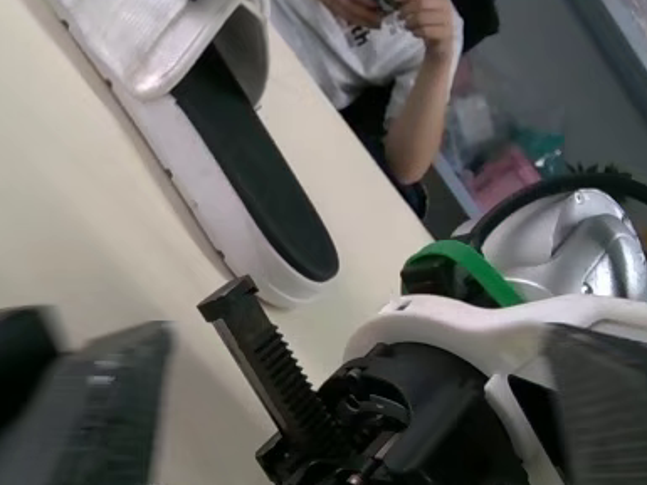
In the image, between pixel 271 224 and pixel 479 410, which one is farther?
pixel 271 224

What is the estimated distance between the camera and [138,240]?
0.26 metres

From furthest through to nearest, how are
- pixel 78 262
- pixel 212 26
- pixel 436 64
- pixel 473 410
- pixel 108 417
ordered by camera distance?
pixel 436 64 → pixel 212 26 → pixel 78 262 → pixel 473 410 → pixel 108 417

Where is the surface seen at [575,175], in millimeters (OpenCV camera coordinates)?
(79, -21, 213)

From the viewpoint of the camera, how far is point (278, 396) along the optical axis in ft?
0.52

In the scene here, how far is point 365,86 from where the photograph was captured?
3.969 feet

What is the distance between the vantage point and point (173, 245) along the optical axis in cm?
27.8

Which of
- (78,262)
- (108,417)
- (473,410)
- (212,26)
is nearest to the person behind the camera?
(108,417)

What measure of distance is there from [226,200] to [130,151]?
0.153 feet

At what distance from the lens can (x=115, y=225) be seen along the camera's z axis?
0.25 meters

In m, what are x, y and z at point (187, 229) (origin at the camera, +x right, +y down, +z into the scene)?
(-0.061, -0.006, 0.295)

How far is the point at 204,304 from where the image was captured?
6.15 inches

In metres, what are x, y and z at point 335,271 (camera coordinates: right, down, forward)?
(0.006, 0.015, 0.330)

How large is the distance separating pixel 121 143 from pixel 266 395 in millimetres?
169

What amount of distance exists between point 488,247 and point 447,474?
3.33 inches

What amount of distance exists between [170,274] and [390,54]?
3.117ft

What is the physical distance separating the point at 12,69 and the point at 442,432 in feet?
0.70

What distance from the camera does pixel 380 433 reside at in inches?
6.09

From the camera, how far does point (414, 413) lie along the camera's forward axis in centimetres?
14.8

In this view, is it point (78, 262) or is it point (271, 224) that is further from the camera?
point (271, 224)

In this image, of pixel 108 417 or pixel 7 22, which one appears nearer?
pixel 108 417

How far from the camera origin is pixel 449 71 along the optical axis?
3.545ft

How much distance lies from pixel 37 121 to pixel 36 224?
0.05 m
